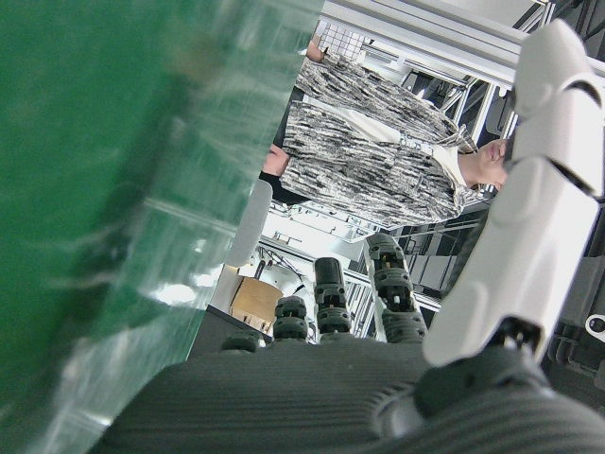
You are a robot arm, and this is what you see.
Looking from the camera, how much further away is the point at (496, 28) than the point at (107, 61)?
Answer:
Roughly 410 millimetres farther from the camera.
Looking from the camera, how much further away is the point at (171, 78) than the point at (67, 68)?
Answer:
Roughly 36 millimetres farther from the camera.
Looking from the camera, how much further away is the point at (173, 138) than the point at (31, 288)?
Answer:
Roughly 42 millimetres farther from the camera.
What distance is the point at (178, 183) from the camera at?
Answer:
Looks like 171 millimetres.
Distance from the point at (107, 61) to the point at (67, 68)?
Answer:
Estimated: 11 millimetres.
